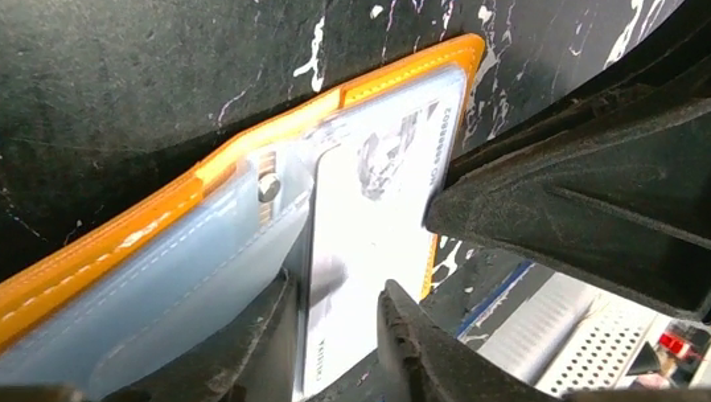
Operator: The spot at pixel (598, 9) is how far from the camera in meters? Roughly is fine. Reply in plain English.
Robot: The camera is 0.24 m from the spot at pixel (598, 9).
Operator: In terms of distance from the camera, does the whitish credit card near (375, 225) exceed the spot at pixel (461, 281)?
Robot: nope
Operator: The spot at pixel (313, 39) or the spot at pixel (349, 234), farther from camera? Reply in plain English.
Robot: It would be the spot at pixel (349, 234).
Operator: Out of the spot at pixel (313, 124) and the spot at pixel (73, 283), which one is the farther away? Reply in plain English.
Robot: The spot at pixel (313, 124) lies farther out.
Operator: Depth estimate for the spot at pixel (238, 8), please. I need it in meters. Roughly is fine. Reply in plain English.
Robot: Roughly 0.10 m.
